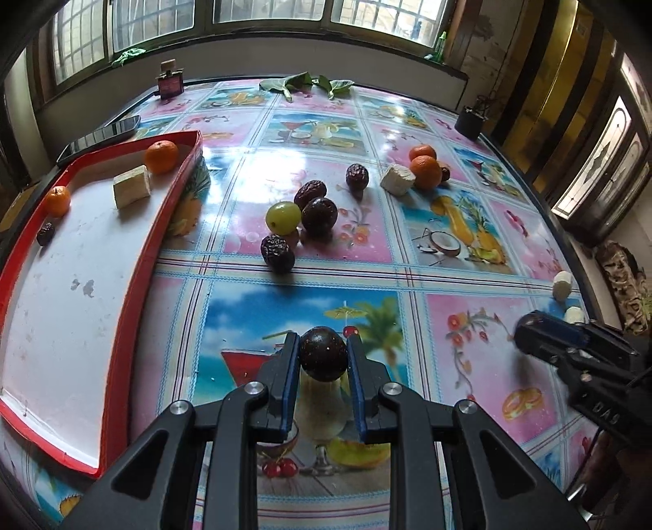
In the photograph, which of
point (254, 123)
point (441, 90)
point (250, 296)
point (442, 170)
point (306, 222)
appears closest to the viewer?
point (250, 296)

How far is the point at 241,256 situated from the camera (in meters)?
0.166

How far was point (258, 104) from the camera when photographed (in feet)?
1.078

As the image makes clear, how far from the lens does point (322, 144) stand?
264 mm

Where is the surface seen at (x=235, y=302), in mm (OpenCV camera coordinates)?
(-54, 16, 147)

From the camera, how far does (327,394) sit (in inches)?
4.92

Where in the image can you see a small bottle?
(170, 84)

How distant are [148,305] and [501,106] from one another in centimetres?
163.1

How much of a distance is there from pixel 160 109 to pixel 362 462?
564 millimetres

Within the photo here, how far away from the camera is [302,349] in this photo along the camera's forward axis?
109mm

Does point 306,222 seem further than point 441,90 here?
No

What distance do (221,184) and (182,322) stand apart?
0.132m

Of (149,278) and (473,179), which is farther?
(473,179)

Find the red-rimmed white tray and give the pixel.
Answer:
[61,294]

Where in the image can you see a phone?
[100, 137]

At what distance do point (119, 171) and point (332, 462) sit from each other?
1.108 feet

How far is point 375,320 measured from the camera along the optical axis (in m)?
0.154

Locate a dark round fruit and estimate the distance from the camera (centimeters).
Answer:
(323, 354), 10.4 centimeters

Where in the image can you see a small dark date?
(45, 233)

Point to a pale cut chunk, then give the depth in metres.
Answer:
(131,191), 0.162 metres

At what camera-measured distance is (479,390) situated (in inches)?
5.24

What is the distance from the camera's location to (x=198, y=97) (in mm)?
353

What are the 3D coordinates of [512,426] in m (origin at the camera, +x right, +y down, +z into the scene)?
(0.135, 0.107, 0.116)
